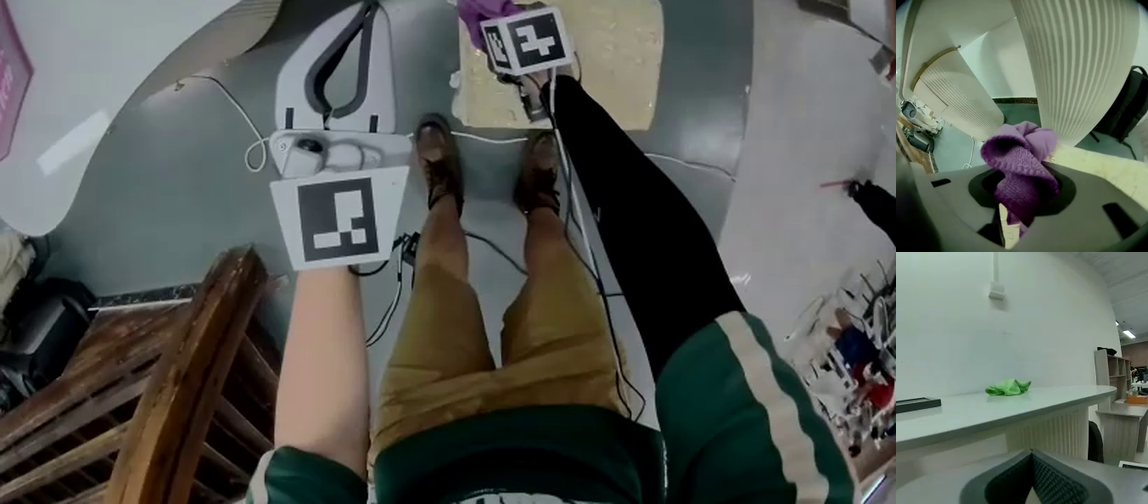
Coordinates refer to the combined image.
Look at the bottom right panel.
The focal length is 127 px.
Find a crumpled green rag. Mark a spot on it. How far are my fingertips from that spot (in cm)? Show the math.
Where the fingertips would meet: at (1037, 446), depth ≈ 11.0 cm
Crumpled green rag: at (1008, 387), depth ≈ 35.1 cm
Forward = object depth - fingertip depth = 35.1 - 11.0 = 24.1 cm
Right of the fingertips ≈ -6.4 cm
Down from the fingertips ≈ -5.5 cm
Distance = sqrt(forward^2 + right^2 + down^2) = sqrt(24.1^2 + (-6.4)^2 + (-5.5)^2) = 25.5 cm
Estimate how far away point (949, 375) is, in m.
0.52
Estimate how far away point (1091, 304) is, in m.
1.21
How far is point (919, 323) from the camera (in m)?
0.44
